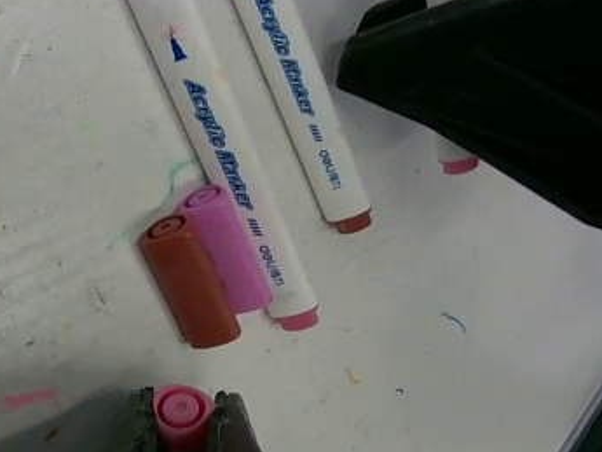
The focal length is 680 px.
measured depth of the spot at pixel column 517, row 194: 31.3 cm.
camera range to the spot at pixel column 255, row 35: 16.6 cm.
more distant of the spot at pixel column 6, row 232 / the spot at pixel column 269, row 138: The spot at pixel column 269, row 138.
